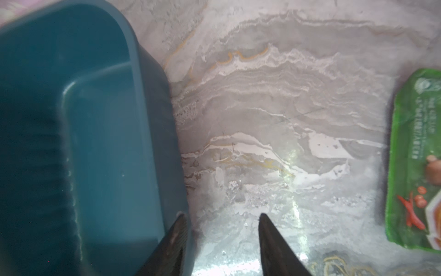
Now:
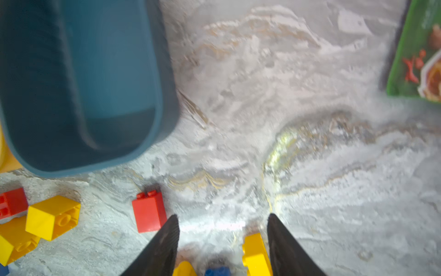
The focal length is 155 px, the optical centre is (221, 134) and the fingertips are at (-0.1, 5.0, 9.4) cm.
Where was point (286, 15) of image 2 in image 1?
[249, 143]
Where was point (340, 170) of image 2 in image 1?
out of view
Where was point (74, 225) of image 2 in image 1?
out of view
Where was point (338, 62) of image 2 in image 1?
[320, 193]
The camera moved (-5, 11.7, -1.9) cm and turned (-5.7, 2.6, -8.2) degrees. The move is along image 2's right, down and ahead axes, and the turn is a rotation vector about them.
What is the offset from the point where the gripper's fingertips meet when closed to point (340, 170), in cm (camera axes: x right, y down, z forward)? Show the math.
Same point in image 1: out of view, so can't triangulate
Estimated depth ≈ 16.9 cm
Right of the camera ≈ 13.0 cm
Down from the camera ≈ 3.7 cm
Offset = (right, down, depth) − fingertips = (13.0, 3.7, 16.9) − (-0.1, 5.0, 9.4) = (13.1, -1.3, 7.5) cm
Is that point where the fingertips would close? no
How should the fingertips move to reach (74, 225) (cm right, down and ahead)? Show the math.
Same point in image 1: out of view, so can't triangulate
Estimated depth ≈ 21.4 cm
Right of the camera ≈ -20.4 cm
Down from the camera ≈ 11.8 cm
Offset = (right, down, depth) − fingertips = (-20.4, 11.8, 21.4) − (-0.1, 5.0, 9.4) = (-20.3, 6.8, 12.0) cm
Is that point where the fingertips would close? no
